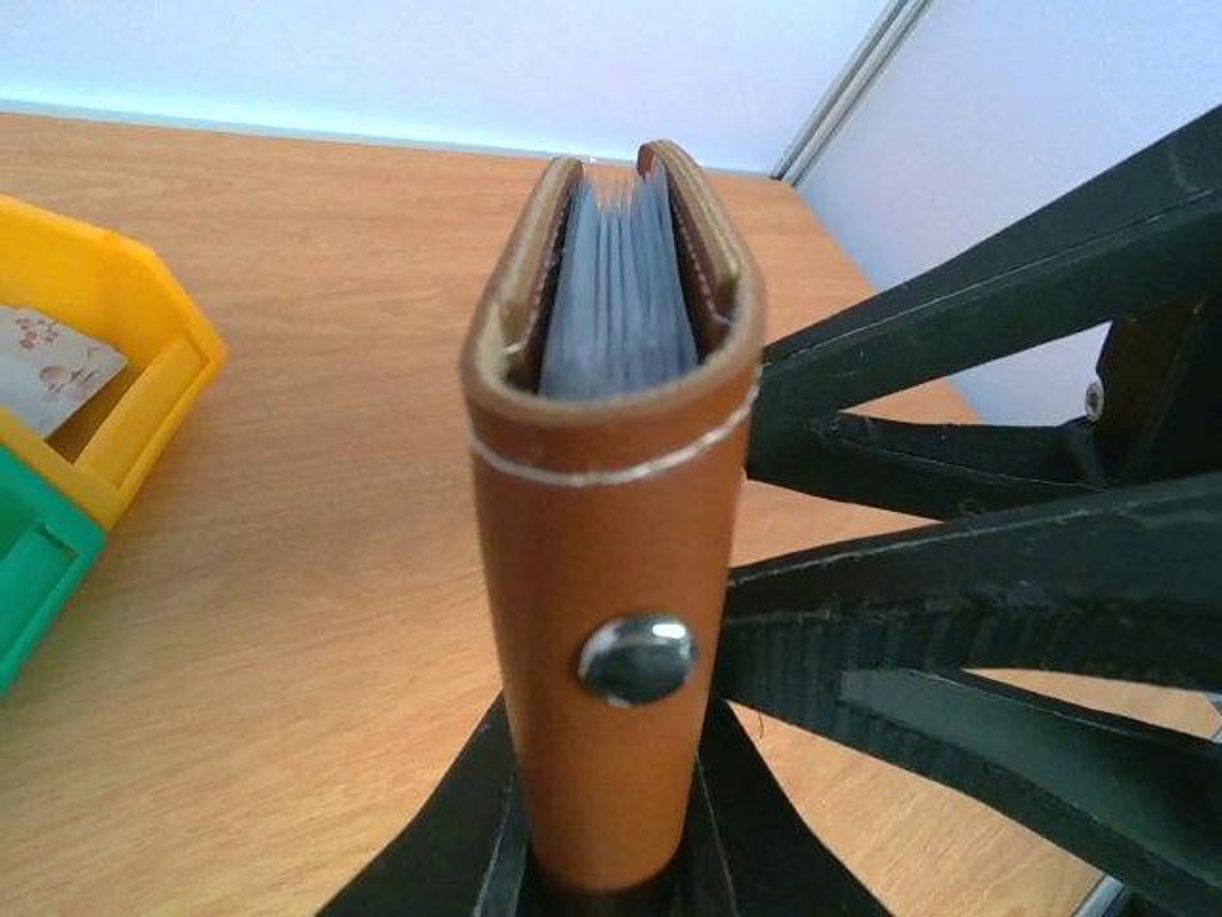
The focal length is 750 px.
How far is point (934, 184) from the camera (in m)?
0.800
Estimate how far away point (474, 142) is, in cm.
68.9
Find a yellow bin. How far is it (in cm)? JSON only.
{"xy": [90, 277], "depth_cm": 35.7}
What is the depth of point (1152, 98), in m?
0.643
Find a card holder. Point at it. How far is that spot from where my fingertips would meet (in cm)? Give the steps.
Where the fingertips would meet: at (609, 718), depth ≈ 9.5 cm
Card holder: at (604, 491), depth ≈ 3.7 cm
Forward = object depth - fingertip depth = 3.7 - 9.5 = -5.8 cm
Right of the fingertips ≈ -0.1 cm
Down from the fingertips ≈ -3.2 cm
Total distance = sqrt(forward^2 + right^2 + down^2) = sqrt((-5.8)^2 + (-0.1)^2 + (-3.2)^2) = 6.6 cm
